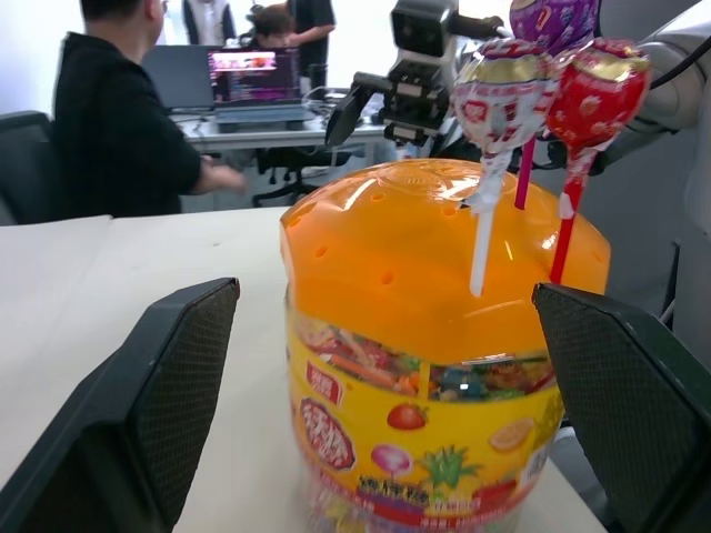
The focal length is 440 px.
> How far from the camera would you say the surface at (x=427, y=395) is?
15.8 cm
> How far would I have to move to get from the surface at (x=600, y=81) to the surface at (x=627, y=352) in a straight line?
9.9 cm
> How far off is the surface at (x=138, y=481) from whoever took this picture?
6.0 cm
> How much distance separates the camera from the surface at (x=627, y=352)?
6.8 cm
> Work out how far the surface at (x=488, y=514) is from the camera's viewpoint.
18.8 cm
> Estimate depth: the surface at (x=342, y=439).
18.4 cm
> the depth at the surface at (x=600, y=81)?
13.1 cm
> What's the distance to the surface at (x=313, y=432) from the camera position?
19.8 cm
